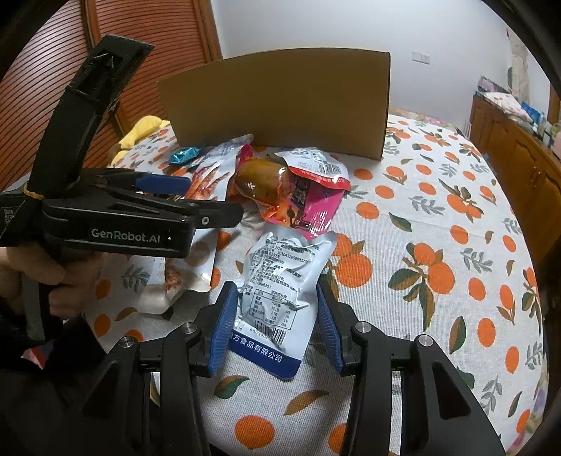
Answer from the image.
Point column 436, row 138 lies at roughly 24.7 centimetres from the camera.
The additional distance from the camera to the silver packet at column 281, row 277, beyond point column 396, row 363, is 5.6 centimetres.
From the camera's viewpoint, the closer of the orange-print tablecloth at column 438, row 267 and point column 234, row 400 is point column 234, row 400.
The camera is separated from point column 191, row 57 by 83.3 centimetres.
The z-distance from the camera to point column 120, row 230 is 7.9 centimetres.
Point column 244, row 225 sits 17.2 centimetres from the camera.
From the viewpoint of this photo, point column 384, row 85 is 14.6 centimetres away.
